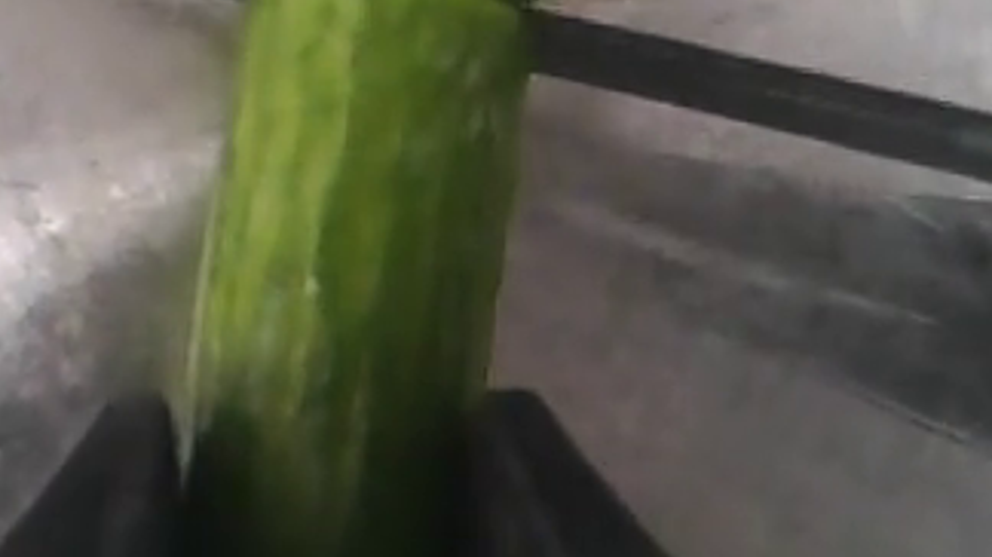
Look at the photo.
To be in line with the small dark-green cucumber-like vegetable at [353, 359], the fingertips should slide 0.002 meters right.
From the current fingertip position, the slim all-black knife at [736, 87] is reached by moving 0.042 meters right, 0.020 meters up and 0.042 meters forward.
The picture puts the small dark-green cucumber-like vegetable at [353, 359] at a depth of 0.106 meters.
